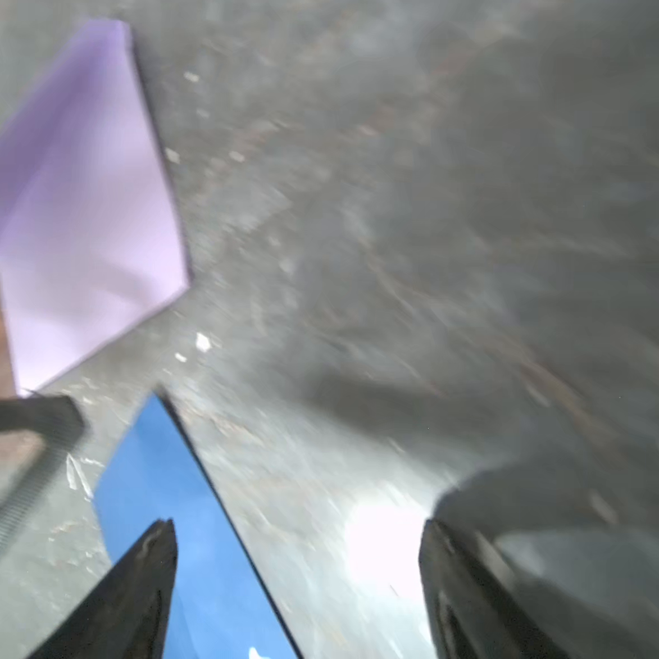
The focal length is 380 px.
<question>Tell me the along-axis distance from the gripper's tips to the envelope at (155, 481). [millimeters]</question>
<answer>About 62 mm.</answer>
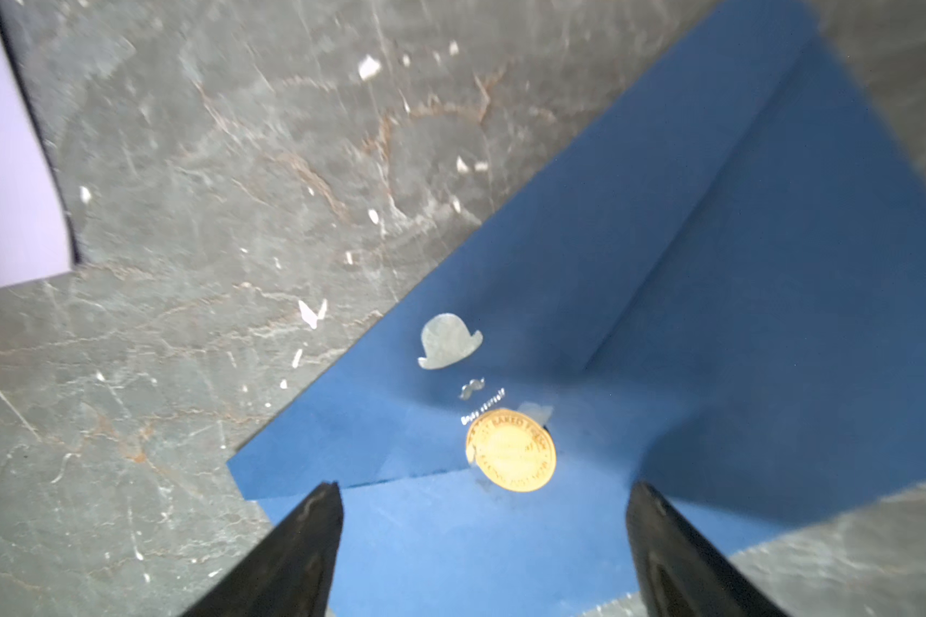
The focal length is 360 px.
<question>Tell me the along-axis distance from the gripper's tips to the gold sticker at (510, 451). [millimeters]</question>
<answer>About 17 mm.</answer>
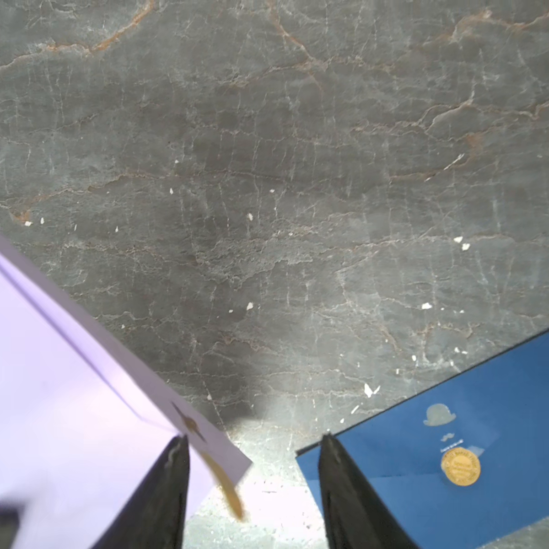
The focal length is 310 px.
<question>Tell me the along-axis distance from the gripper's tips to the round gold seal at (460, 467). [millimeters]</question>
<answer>About 84 mm.</answer>
